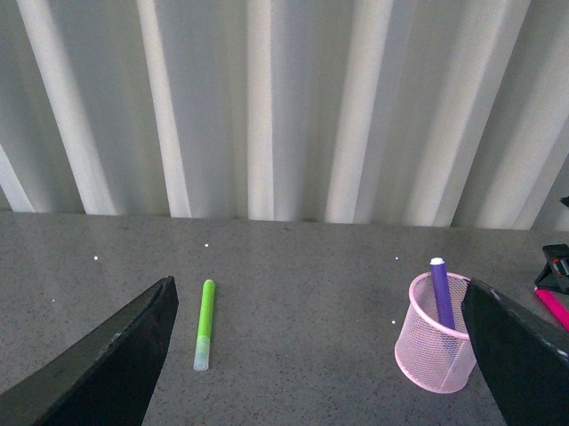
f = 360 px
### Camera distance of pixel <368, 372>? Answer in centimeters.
About 39.4 cm from the camera.

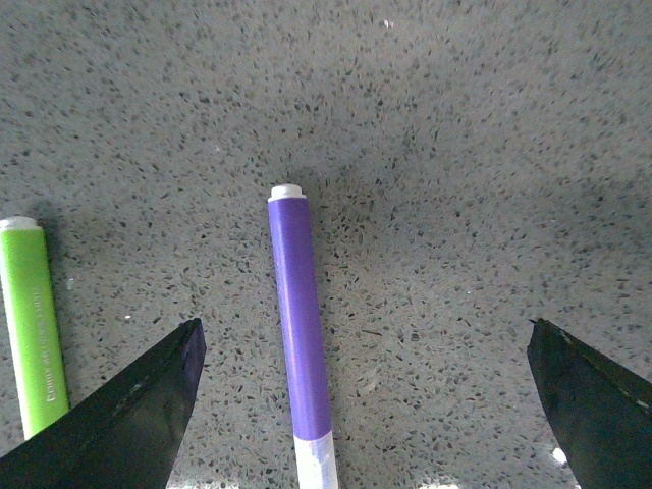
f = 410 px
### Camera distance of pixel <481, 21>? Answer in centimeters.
About 16.4 cm from the camera.

